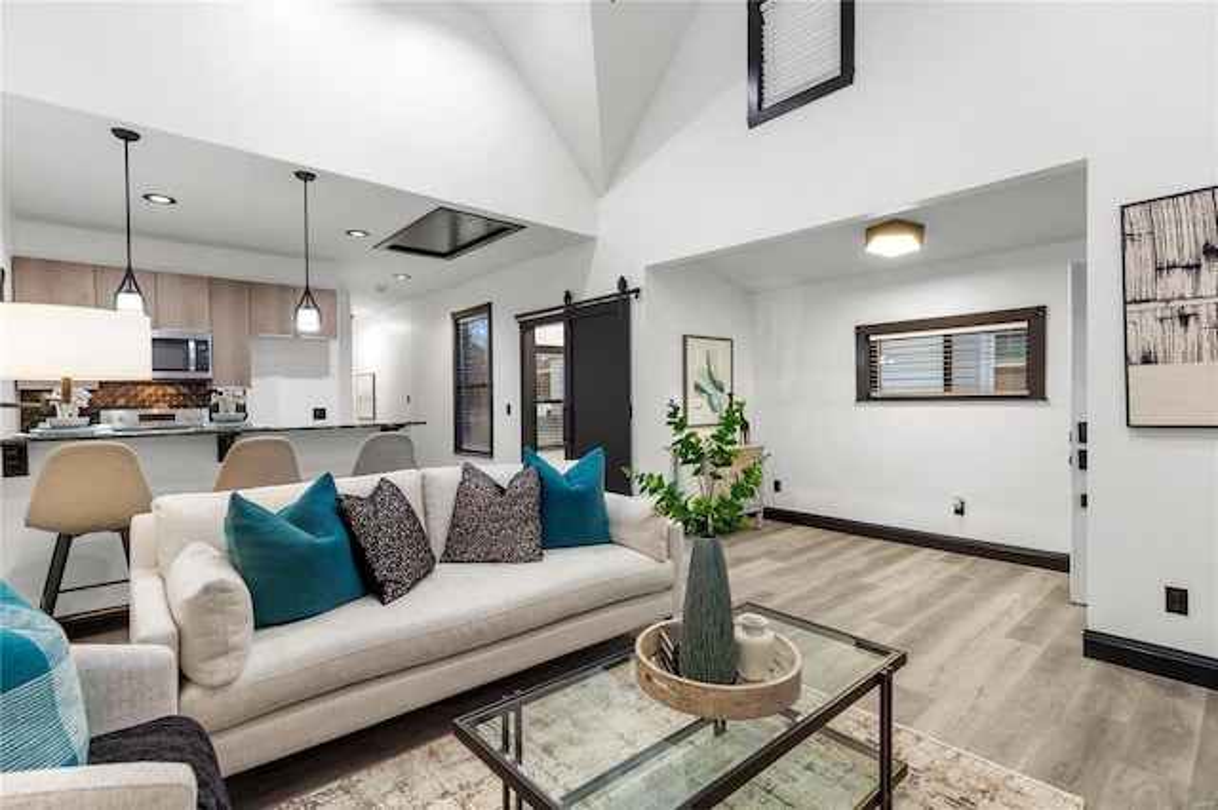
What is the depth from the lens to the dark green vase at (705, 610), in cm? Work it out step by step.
Edges: (708, 536), (708, 683)
Real span across the view ~ 38.1 cm
Span in the image = 683 - 536 = 147 px
Focal length ~ 580 px
Distance = focal length * real span / span in the image = 580 * 38.1 / 147 = 150.3 cm
